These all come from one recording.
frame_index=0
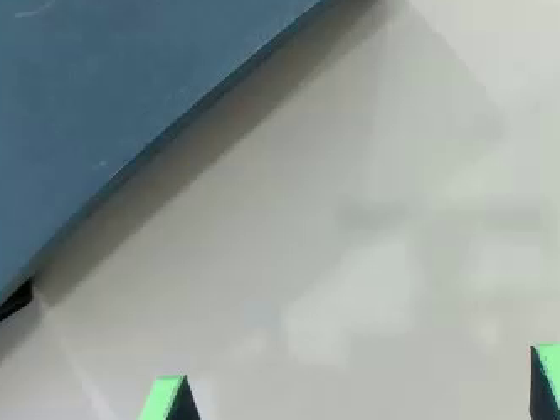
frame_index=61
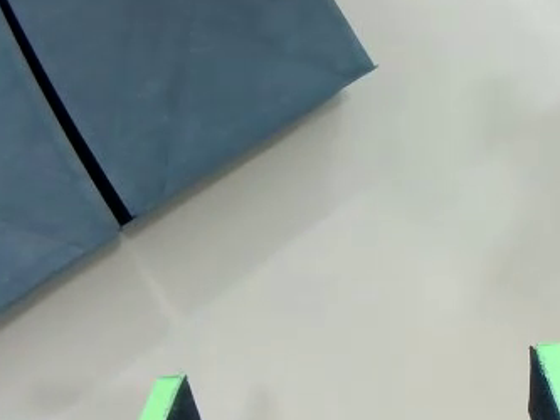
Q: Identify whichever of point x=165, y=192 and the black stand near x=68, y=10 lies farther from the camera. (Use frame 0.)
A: Point x=165, y=192
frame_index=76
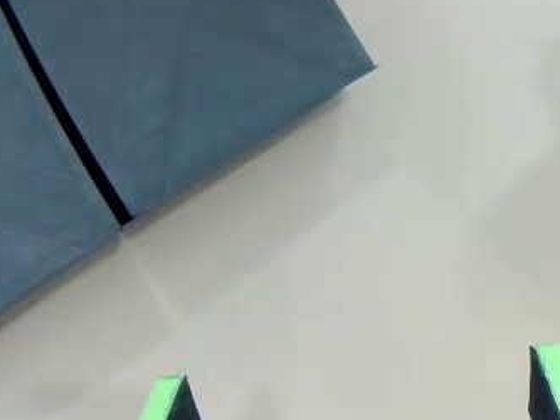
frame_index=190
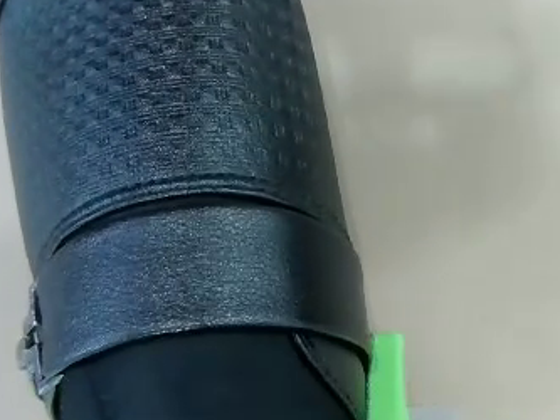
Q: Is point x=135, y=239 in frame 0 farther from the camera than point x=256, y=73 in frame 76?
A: Nope
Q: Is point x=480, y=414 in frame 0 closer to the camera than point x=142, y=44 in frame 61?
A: Yep
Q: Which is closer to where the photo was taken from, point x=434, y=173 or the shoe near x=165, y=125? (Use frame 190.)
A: The shoe near x=165, y=125
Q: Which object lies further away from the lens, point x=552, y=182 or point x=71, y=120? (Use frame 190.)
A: Point x=552, y=182
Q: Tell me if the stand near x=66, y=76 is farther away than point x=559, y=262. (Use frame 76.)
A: Nope
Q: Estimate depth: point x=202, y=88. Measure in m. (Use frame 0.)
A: 0.20 meters
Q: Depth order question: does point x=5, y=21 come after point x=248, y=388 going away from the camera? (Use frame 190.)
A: Yep
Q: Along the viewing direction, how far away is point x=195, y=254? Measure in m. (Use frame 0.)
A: 0.26 meters
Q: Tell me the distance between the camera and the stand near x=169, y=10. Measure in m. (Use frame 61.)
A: 0.40 meters
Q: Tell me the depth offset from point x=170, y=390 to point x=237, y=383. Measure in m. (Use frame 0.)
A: 0.12 meters
